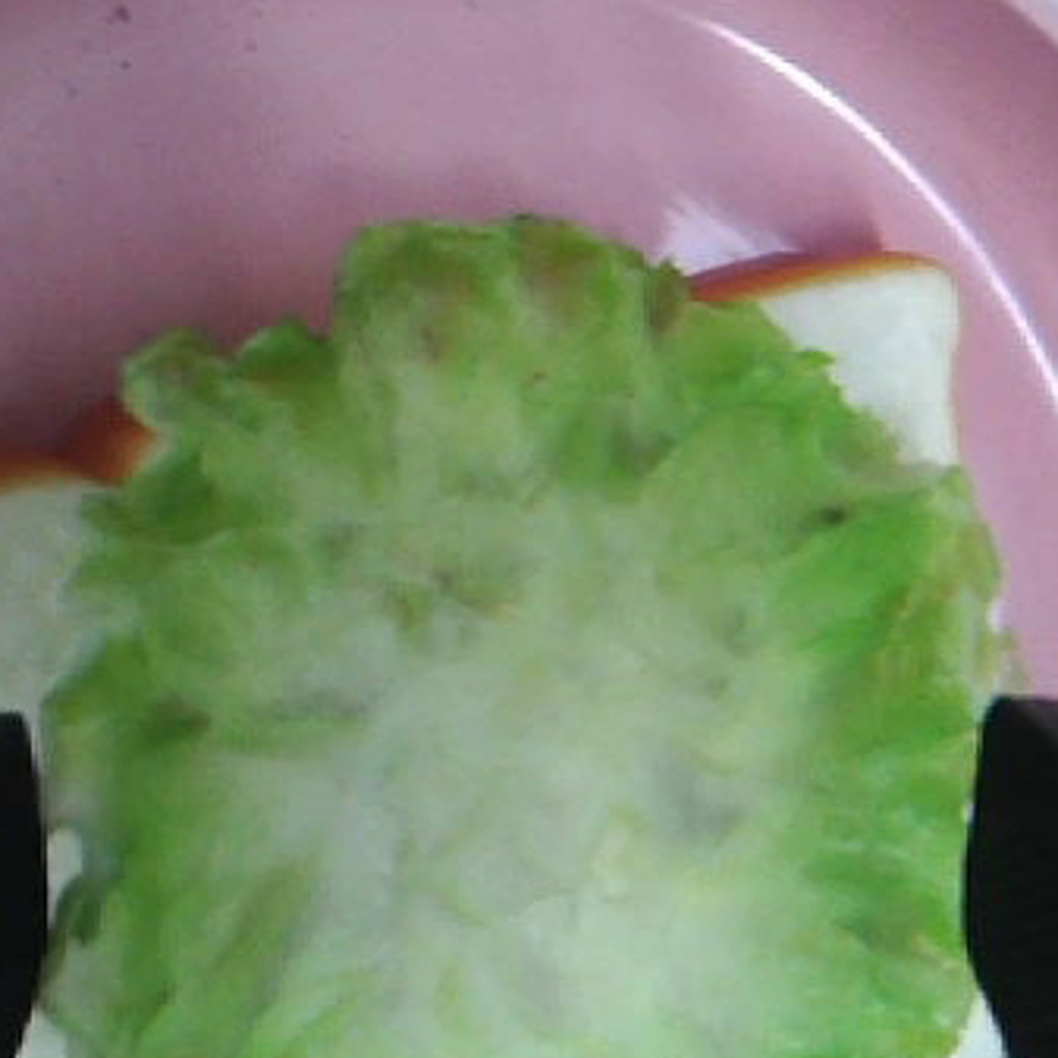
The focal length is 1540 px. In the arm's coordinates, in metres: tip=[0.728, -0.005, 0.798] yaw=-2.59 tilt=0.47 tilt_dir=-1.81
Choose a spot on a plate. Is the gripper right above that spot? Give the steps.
Plate: pixel (108, 108)
Spot straight below the gripper: (367, 707)
Offset right in the image: about -0.024 m
Offset up in the image: about 0.060 m
Image right, in the arm's axes = (cos(yaw), sin(yaw)) = (cos(-2.59), sin(-2.59)) = (-0.852, -0.524)
Image up, in the arm's axes = (-sin(yaw), cos(yaw)) = (0.524, -0.852)
Move = offset right * image right + offset up * image up = -0.024 * (-0.852, -0.524) + 0.060 * (0.524, -0.852) = (0.052, -0.039) m
Goal = tip + move = (0.728, -0.005) + (0.052, -0.039) = (0.780, -0.044) m
Distance to move = sqrt(0.052^2 + (-0.039)^2) = 0.065 m
Lined up (within 0.02 m)? 0.065 >= 0.02, so no
